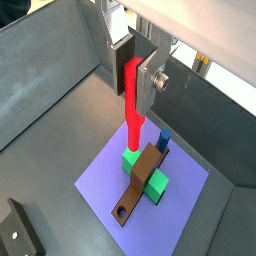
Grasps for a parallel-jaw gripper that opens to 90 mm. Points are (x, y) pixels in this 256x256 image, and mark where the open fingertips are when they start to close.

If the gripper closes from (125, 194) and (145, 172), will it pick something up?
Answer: No

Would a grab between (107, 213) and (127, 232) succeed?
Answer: No

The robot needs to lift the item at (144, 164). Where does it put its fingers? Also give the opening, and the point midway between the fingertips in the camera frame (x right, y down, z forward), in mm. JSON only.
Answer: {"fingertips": [[125, 172], [146, 195]], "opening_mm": 54, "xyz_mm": [21, 84, 314]}

